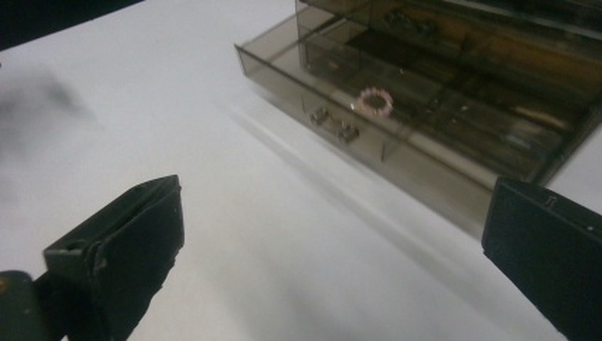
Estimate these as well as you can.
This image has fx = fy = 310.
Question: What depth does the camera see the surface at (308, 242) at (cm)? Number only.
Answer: 20.1

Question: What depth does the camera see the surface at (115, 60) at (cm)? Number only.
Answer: 36.9

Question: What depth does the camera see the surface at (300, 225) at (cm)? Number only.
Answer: 21.0

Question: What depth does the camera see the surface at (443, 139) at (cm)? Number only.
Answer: 24.7

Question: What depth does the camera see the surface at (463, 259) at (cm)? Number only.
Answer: 18.6

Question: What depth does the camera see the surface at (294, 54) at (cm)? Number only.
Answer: 32.2

